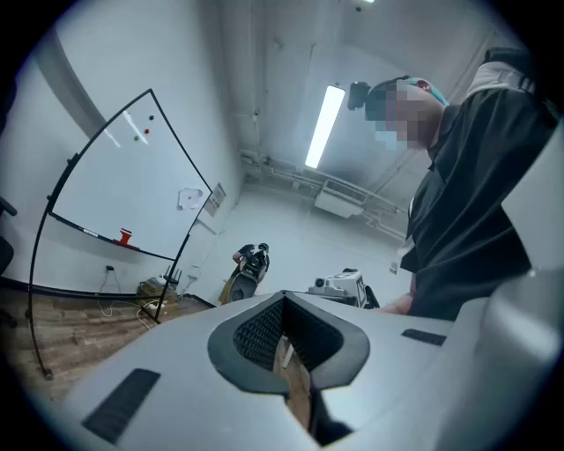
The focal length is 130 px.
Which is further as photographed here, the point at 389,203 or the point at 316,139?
the point at 389,203

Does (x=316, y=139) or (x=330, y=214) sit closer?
(x=316, y=139)

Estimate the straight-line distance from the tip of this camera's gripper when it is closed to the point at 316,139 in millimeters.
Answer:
1946

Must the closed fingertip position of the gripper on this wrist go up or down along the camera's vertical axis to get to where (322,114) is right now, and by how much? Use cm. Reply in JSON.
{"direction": "up", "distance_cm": 135.3}

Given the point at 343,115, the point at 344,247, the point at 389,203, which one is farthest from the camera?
the point at 344,247

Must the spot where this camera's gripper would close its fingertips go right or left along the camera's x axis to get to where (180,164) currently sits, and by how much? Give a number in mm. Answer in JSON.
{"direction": "left", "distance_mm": 895}

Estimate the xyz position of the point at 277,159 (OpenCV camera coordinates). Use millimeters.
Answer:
(-90, -1255, 2333)

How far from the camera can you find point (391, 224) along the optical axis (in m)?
2.88

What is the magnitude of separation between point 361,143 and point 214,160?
238.4 centimetres

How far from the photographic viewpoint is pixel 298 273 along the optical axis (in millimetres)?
2588

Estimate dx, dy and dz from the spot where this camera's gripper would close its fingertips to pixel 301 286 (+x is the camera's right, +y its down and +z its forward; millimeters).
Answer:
(388, 1145, 2390)

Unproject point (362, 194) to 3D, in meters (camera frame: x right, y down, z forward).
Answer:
(1.618, -0.654, 2.392)

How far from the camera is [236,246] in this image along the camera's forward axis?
8.916 ft

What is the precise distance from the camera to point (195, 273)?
2300mm

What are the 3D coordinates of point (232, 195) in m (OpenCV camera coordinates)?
(-1.129, -0.699, 2.873)

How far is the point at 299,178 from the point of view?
2801 millimetres

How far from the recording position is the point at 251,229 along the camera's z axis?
2.88 metres

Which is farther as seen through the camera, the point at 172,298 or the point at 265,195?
the point at 265,195

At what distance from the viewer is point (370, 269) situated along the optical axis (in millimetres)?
2703

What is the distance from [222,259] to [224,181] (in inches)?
61.93

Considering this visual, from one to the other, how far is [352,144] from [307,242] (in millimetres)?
2072

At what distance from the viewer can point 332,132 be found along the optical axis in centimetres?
175.0

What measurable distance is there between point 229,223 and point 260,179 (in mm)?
1317

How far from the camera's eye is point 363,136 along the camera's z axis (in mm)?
1615

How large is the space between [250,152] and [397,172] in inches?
110.40

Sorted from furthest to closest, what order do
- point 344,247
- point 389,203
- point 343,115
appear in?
point 344,247 > point 389,203 > point 343,115

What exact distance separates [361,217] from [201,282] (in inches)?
160.22
